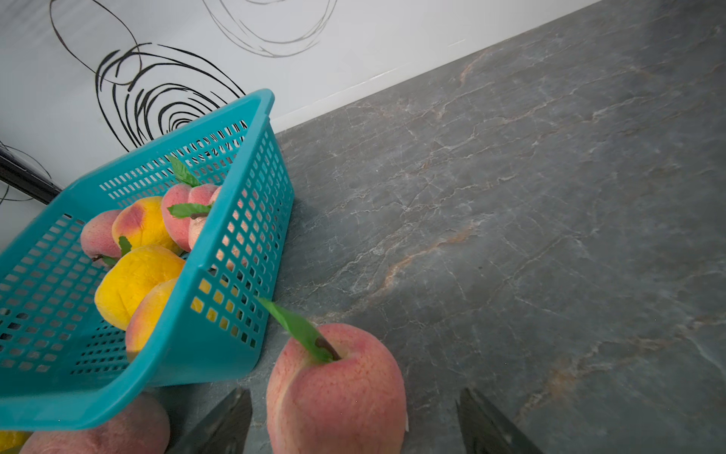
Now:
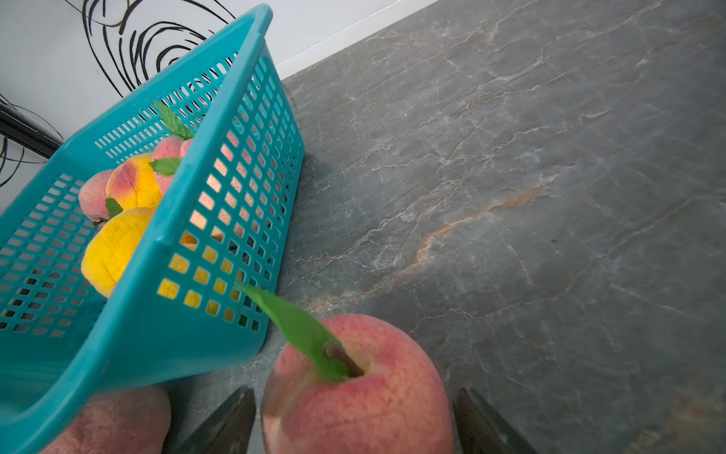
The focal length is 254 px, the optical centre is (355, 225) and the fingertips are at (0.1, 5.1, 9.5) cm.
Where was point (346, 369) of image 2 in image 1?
[331, 356]
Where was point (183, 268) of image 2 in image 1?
[207, 290]
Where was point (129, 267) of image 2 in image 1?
[178, 284]
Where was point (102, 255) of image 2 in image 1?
[118, 285]
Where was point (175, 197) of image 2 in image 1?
[209, 236]
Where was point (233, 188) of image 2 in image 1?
[242, 229]
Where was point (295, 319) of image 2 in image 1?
[296, 322]
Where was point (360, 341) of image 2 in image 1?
[340, 339]
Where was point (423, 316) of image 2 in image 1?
[390, 328]
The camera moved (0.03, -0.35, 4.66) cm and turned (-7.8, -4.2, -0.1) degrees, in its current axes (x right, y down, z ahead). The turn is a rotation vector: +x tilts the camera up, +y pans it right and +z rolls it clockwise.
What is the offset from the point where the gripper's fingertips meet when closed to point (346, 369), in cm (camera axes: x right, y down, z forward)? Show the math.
Same point in image 1: (331, 356)
Lens distortion: small
Corrected for the turn = (331, 356) rotated by (7.8, 4.2, 0.1) degrees = (350, 314)
Shift in y = 314 - 369 = -55 px
Pixels from centre = 314 - 225 = 89 px
Depth = (focal length * move down - pixels from centre * move ahead) / shift = (254 * (-0.35) - 89 * 4.66) / (-55) = (-88.9 - 414.74) / (-55) = -503.64 / (-55) = 9.2 cm
Right of the camera: about -0.3 cm
Down from the camera: about 4.8 cm
From the fingertips = (right, down, depth) - fingertips = (-0.3, 4.8, 9.2) - (0.1, 5.1, 9.5) = (-0.4, -0.3, -0.3) cm
Between the fingers? yes
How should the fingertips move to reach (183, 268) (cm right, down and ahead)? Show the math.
Same point in image 1: (207, 290)
Lens distortion: small
Corrected for the turn = (207, 290) rotated by (7.8, 4.2, 0.1) degrees = (234, 252)
Shift in x = 234 - 183 = 51 px
Pixels from centre = 234 - 355 = -121 px
Depth = (focal length * move right - pixels from centre * move ahead) / shift = (254 * 0.03 - (-121) * 4.66) / 51 = (7.62 - (-563.86)) / 51 = 571.48 / 51 = 11.2 cm
Right of the camera = (x - centre x) * depth / focal length = (183 - 355) * 11.2 / 254 = -7.6 cm
Down from the camera = (y - centre y) * depth / focal length = (268 - 225) * 11.2 / 254 = 1.9 cm
From the fingertips = (right, down, depth) - fingertips = (-7.6, 1.9, 11.2) - (0.1, 5.1, 9.5) = (-7.7, -3.2, 1.7) cm
Between the fingers? no
